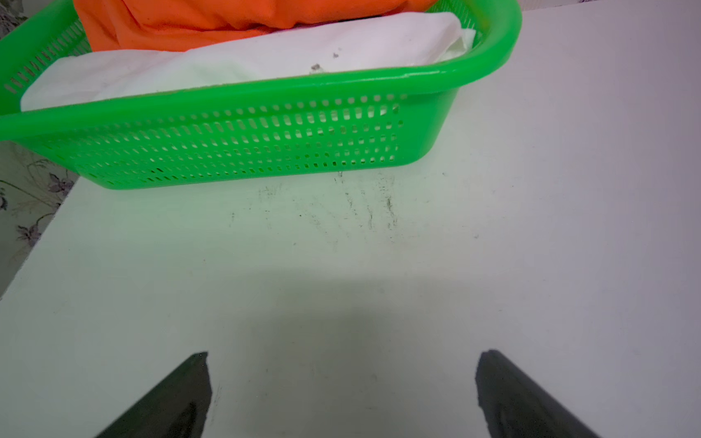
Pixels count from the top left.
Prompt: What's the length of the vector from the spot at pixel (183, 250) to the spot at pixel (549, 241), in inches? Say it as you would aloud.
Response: Ten inches

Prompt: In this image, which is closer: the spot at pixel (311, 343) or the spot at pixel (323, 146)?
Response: The spot at pixel (311, 343)

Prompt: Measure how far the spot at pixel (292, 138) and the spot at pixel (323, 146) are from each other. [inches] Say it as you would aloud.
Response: One inch

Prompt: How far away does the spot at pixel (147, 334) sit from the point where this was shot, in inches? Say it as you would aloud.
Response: Seven inches

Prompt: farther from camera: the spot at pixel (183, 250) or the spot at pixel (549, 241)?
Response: The spot at pixel (183, 250)

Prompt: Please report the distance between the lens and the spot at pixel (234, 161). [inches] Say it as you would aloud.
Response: Eight inches

